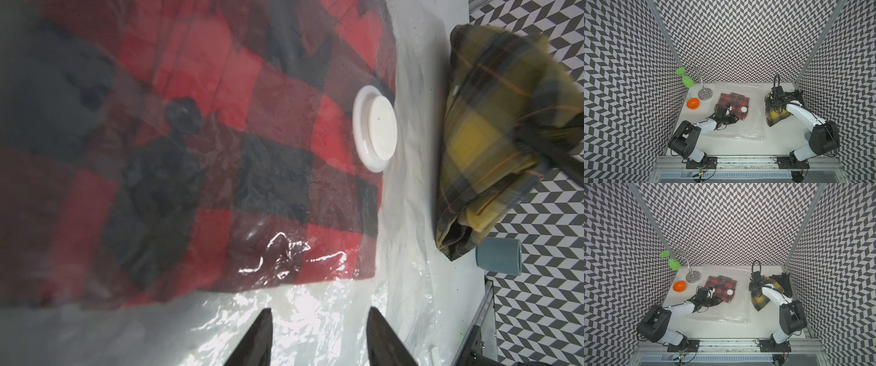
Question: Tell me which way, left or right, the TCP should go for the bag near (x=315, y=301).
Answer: Right.

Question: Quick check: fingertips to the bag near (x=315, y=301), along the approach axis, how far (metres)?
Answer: 0.040 metres.

